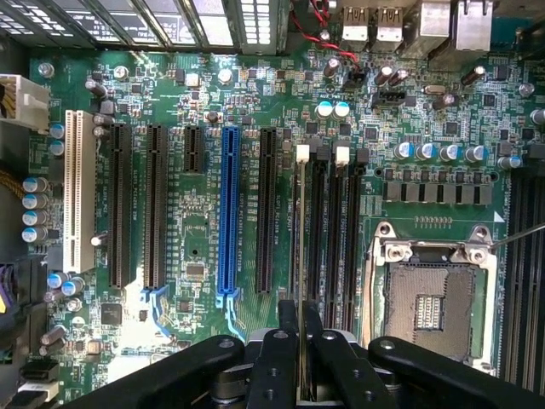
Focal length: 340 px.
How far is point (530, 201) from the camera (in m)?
0.19
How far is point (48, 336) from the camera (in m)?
0.18
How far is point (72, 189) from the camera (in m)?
0.17
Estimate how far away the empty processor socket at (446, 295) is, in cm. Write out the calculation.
True span: about 7.6 cm
Endpoints: (363, 292), (494, 298)
Apparent span = sqrt((494 - 363)^2 + (298 - 292)^2) = 131 px
Distance = focal length * true span / apparent span = 340 * 7.6 / 131 = 19.7 cm
